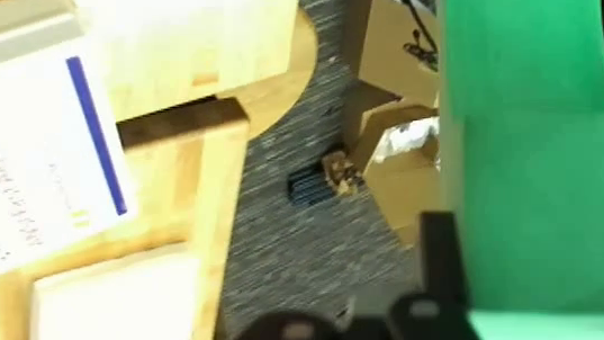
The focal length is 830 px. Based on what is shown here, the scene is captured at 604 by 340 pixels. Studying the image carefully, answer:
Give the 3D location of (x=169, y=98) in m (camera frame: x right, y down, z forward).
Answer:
(-0.121, -0.066, 0.786)

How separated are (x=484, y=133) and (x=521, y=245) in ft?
0.077

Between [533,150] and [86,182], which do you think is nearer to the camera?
[533,150]

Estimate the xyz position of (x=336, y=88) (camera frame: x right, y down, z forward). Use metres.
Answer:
(0.090, -0.204, 2.064)

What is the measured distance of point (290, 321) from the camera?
0.117 meters

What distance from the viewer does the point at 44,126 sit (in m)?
0.672

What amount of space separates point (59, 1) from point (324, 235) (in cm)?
193.3

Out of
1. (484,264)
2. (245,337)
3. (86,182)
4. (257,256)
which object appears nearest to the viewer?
(245,337)

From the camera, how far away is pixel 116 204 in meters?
0.777

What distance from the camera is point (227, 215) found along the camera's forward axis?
2.979ft

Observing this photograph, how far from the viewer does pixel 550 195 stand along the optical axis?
144mm

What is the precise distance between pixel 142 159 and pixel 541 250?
2.202ft

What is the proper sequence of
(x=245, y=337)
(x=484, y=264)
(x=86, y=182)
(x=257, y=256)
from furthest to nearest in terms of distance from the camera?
1. (x=257, y=256)
2. (x=86, y=182)
3. (x=484, y=264)
4. (x=245, y=337)

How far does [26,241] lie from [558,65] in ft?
2.138

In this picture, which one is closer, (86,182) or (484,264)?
(484,264)

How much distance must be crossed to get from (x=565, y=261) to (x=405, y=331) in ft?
0.121

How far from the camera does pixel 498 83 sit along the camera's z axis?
171 mm

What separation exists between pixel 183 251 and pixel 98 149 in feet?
0.667

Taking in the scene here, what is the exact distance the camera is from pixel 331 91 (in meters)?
2.060

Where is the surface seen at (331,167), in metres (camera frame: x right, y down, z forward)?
(0.081, -0.007, 2.209)

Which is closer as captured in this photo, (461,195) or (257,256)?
(461,195)

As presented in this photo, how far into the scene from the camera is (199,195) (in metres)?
0.859

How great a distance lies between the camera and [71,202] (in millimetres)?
744
